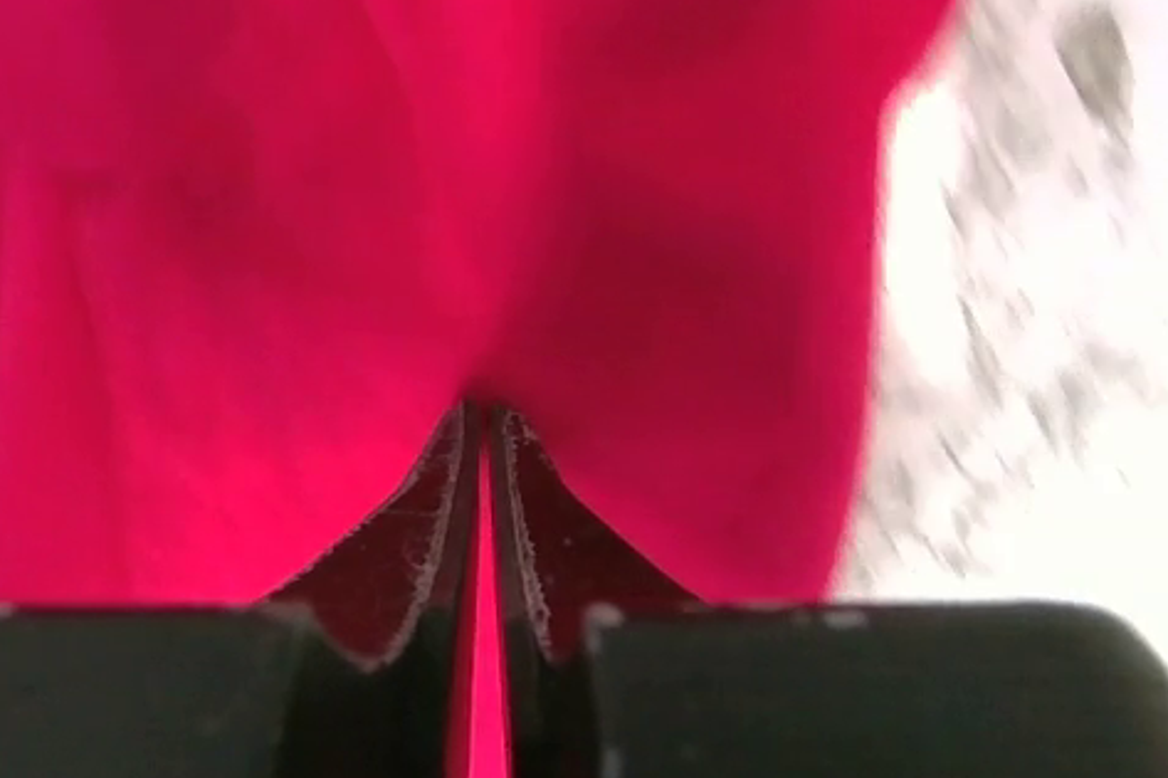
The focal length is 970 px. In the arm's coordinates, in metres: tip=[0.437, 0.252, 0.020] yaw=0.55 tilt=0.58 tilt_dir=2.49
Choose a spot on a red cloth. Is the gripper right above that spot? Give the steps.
Red cloth: pixel (223, 87)
Where the gripper would land: (489, 424)
Offset right in the image ≈ -0.039 m
Offset up in the image ≈ 0.052 m
Image right, in the arm's axes = (cos(yaw), sin(yaw)) = (cos(0.55), sin(0.55)) = (0.853, 0.523)
Image up, in the arm's axes = (-sin(yaw), cos(yaw)) = (-0.523, 0.853)
Move = offset right × image right + offset up × image up = -0.039 × (0.853, 0.523) + 0.052 × (-0.523, 0.853) = (-0.060, 0.024) m
New position = tip + move = (0.437, 0.252) + (-0.060, 0.024) = (0.377, 0.276) m
Length of the move = √((-0.060)² + 0.024²) = 0.065 m
Lined up (within 0.02 m)? 0.065 ≥ 0.02, so no
